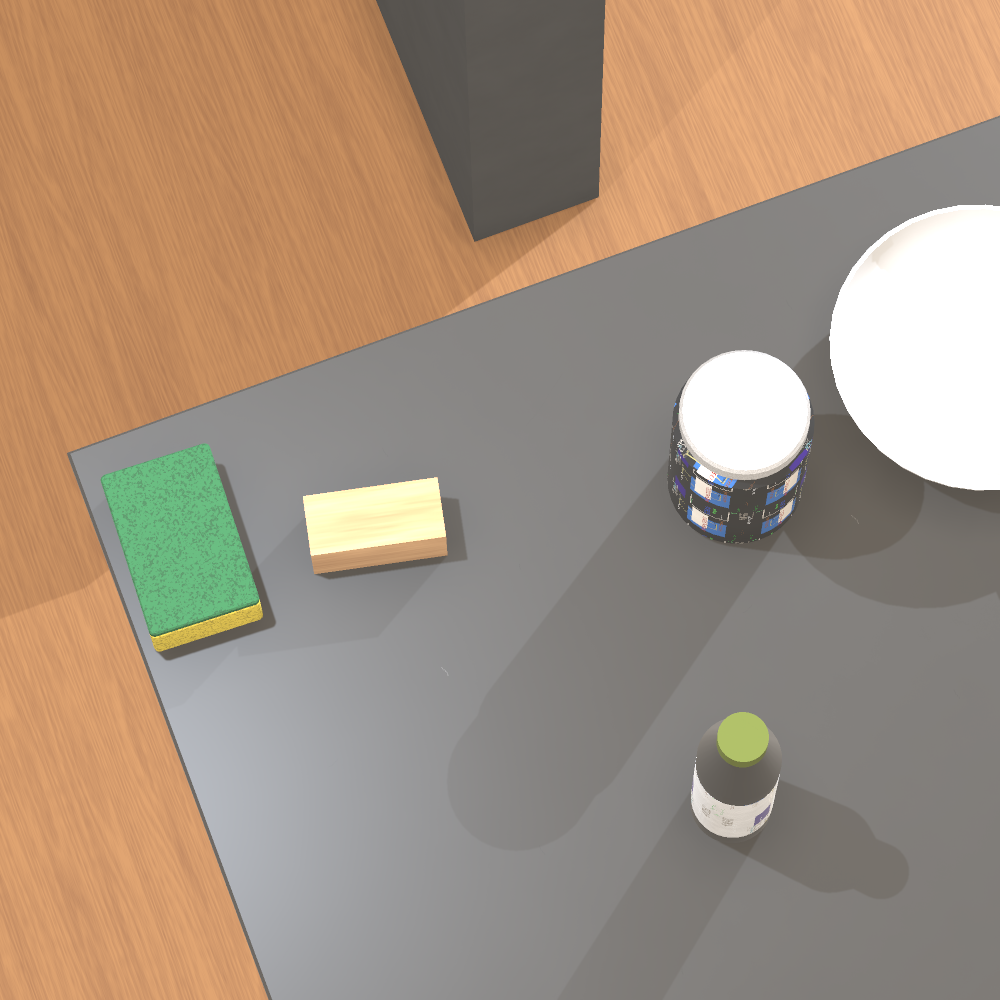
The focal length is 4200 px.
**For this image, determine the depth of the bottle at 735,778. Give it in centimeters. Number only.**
246

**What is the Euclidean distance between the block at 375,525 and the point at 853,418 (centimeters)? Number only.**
31

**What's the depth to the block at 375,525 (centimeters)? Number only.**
261

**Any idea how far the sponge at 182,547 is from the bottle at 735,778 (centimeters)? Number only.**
39

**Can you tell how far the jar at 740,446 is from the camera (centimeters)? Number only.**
252

